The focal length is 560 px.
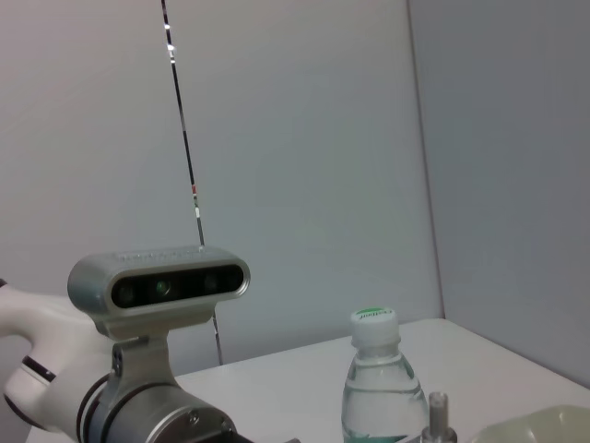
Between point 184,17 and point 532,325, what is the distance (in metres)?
0.606

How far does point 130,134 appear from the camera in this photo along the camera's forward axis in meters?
0.781

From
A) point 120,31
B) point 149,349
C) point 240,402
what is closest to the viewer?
point 149,349

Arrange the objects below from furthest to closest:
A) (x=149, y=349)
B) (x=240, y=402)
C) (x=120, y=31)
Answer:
(x=120, y=31), (x=240, y=402), (x=149, y=349)

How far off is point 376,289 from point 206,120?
1.185ft

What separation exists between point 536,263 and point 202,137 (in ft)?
1.543

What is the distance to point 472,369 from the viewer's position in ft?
2.253

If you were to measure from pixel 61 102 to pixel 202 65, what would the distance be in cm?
19.6

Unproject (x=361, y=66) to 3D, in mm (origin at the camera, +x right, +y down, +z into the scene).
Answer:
(89, -229, 823)

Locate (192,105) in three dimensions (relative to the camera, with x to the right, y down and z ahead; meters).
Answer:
(-0.154, -0.166, 0.791)

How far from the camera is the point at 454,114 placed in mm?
757

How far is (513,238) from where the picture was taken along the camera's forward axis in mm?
685

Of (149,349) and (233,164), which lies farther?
(233,164)

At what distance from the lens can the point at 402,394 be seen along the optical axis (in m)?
0.366

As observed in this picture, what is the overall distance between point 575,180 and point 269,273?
17.13 inches

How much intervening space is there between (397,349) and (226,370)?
0.452m

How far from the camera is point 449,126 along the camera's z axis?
0.774 m

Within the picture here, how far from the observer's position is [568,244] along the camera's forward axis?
59.9cm

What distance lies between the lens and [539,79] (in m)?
0.597

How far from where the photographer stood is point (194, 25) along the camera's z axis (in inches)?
30.72

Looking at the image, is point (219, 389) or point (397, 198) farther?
point (397, 198)

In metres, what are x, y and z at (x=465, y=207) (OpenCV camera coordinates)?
(0.226, -0.022, 0.770)
